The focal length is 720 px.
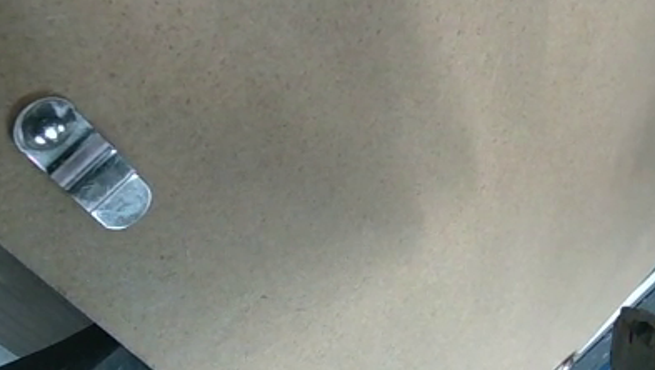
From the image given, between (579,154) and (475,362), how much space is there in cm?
8.7

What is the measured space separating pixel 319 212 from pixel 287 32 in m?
0.041

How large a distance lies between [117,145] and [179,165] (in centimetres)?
1.1

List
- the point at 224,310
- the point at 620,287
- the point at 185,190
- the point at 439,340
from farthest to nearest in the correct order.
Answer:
1. the point at 620,287
2. the point at 439,340
3. the point at 224,310
4. the point at 185,190

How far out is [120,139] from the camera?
107 mm

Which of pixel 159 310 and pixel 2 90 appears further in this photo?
pixel 159 310

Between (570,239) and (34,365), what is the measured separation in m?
0.197

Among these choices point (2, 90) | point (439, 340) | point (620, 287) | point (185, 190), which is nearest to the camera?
point (2, 90)

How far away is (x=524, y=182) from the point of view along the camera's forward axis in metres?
0.201

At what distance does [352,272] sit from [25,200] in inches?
3.16

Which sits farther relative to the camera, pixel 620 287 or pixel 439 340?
pixel 620 287

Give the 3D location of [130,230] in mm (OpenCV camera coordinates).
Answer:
(-30, 7, 117)

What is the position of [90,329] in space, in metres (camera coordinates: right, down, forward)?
(-0.039, 0.024, 0.124)

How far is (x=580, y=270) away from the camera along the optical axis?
11.11 inches

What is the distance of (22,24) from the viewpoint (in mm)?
91

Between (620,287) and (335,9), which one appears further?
(620,287)

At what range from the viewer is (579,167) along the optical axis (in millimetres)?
222

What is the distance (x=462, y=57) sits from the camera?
0.149 m

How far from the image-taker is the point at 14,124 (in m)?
0.096

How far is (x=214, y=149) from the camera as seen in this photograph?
0.390 feet

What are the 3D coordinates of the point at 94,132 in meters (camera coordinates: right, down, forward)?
(-0.032, -0.007, 0.104)

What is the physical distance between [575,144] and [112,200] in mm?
146

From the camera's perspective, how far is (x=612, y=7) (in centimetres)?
18.0
